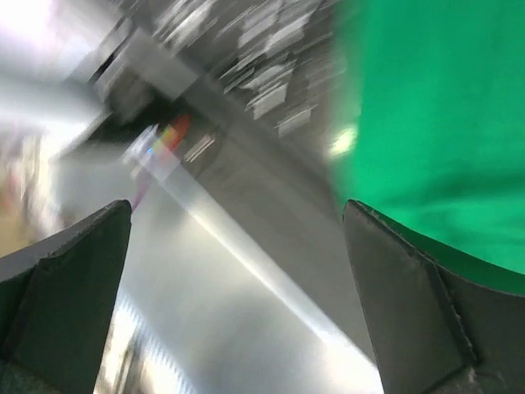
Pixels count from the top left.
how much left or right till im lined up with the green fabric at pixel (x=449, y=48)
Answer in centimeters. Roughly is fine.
Right by 15 cm
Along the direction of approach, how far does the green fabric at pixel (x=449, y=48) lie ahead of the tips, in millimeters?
~157 mm
